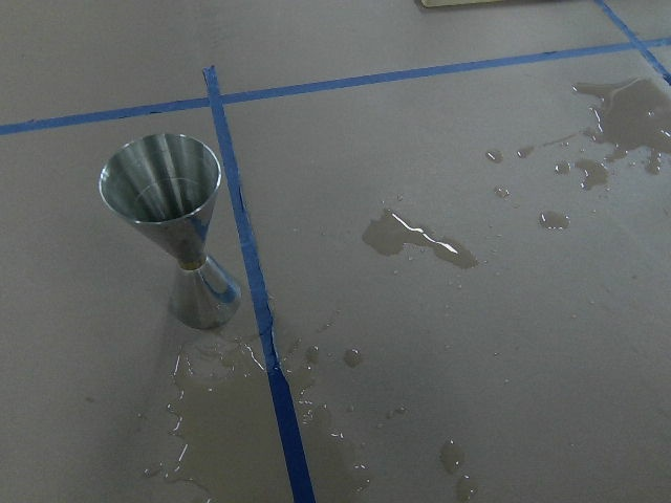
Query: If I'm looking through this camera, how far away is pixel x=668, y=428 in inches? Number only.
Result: 10.9
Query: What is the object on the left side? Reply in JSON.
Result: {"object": "metal jigger"}
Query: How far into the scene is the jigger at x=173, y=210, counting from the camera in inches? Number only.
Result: 9.1
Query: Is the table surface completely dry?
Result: No, there is liquid spilled on it.
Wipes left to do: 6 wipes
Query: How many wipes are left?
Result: There are 6 wipes left to do.
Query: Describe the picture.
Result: A metal jigger stands on a grey surface marked with blue tape lines, with puddles and drops of liquid scattered around.
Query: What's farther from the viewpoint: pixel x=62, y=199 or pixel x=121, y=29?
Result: pixel x=121, y=29
